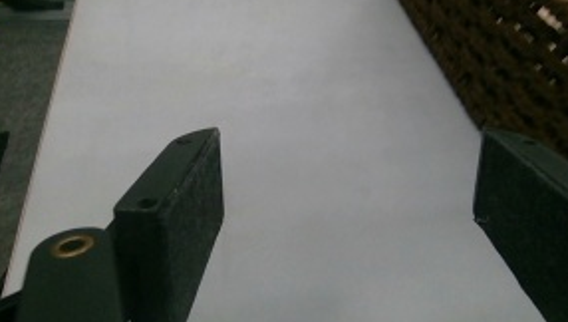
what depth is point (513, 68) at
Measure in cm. 18.5 cm
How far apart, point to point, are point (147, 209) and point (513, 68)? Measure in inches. 6.9 in
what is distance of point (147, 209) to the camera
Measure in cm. 7.0 cm
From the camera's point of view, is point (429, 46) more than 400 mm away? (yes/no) No
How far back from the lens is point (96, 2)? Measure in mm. 248 mm
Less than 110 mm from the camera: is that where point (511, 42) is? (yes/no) No
